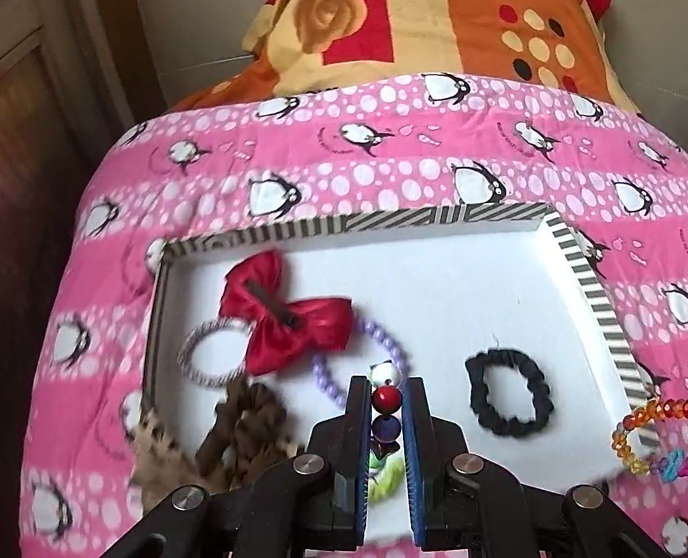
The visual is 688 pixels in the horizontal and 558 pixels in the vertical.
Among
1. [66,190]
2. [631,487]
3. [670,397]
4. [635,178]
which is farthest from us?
[66,190]

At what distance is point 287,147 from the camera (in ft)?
1.26

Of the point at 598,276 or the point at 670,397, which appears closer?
the point at 670,397

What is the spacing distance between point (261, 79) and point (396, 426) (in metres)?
0.54

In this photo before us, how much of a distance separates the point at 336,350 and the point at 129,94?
24.59 inches

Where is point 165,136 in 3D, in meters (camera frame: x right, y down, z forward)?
(-0.213, -0.169, 0.405)

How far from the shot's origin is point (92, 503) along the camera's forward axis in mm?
203

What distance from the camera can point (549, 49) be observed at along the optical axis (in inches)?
16.56

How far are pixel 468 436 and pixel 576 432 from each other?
0.271 feet

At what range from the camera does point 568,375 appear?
25.0 cm

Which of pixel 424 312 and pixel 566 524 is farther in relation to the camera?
pixel 424 312

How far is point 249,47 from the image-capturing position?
565 millimetres

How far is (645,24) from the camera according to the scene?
49.3cm

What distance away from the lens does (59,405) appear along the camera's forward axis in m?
0.24

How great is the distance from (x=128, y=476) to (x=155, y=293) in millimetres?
134

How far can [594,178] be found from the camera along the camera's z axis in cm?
35.5

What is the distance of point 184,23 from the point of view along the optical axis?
0.56 metres

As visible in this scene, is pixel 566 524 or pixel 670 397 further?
pixel 670 397

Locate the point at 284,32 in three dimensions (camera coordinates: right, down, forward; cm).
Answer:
(-8.9, -33.8, 45.6)

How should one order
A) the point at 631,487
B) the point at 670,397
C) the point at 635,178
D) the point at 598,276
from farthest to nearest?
the point at 635,178, the point at 598,276, the point at 670,397, the point at 631,487

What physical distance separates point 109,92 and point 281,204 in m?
0.47

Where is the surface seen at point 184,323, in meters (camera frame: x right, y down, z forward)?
(-0.125, 0.033, 0.285)

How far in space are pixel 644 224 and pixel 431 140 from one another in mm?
252
